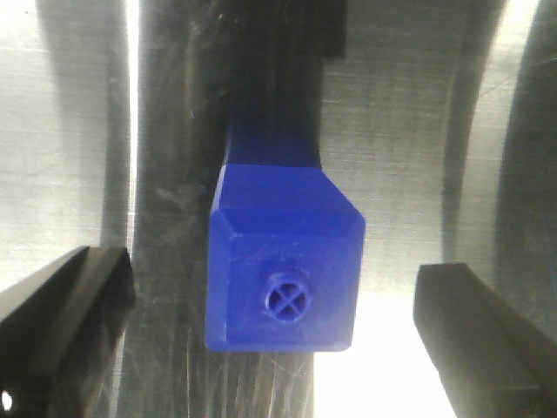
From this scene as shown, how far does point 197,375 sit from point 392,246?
117 millimetres

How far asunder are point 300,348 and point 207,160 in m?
0.097

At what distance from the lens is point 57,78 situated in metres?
0.180

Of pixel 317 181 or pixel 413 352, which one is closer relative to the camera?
pixel 317 181

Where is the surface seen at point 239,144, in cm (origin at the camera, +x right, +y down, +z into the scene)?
(-1.3, -2.1, 19.0)

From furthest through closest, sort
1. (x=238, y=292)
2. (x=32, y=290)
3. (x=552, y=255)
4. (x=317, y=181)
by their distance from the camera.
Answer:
(x=552, y=255) → (x=317, y=181) → (x=238, y=292) → (x=32, y=290)

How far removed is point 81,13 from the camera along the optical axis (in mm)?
172

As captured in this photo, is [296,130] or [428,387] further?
[428,387]

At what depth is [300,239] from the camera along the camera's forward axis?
11.7cm

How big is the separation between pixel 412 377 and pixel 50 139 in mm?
214

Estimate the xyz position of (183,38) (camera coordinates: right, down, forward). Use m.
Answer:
(-0.035, -0.063, 0.178)

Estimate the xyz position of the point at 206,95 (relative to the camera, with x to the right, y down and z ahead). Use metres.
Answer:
(-0.027, -0.041, 0.185)

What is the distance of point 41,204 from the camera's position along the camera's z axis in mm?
194

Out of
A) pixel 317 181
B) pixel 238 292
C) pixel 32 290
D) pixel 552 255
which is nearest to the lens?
pixel 32 290

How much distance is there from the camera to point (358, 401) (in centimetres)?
22.8

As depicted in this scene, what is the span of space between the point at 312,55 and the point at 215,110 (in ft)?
0.157

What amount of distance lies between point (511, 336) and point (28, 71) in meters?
0.190

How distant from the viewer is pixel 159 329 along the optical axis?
0.694ft

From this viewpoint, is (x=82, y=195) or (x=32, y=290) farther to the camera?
(x=82, y=195)

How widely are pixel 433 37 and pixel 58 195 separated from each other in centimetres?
17.8

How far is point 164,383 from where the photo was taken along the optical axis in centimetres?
21.9

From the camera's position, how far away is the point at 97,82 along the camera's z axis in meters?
0.181

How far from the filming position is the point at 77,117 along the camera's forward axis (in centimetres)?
18.5
